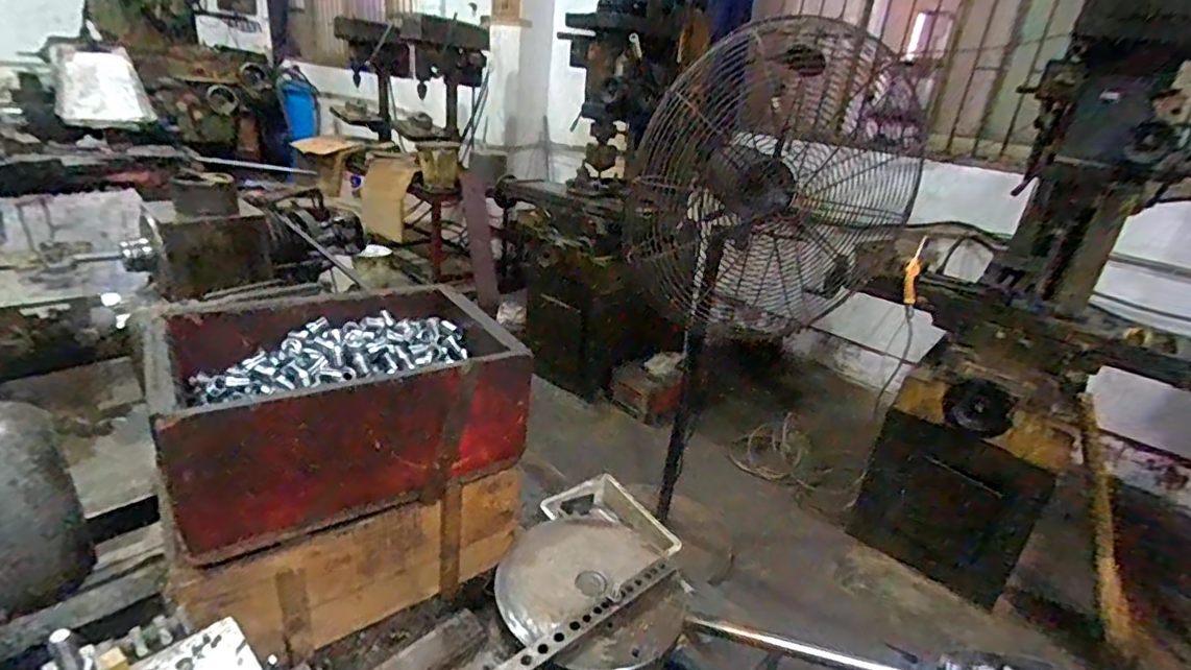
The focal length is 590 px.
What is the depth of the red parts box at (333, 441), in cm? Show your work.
Edge pixels: (150, 424), (528, 424)
True size ~ 42.9 cm
Apparent size = 528 - 150 = 378 px
Depth = focal length * true size / apparent size = 590 * 42.9 / 378 = 67.0 cm
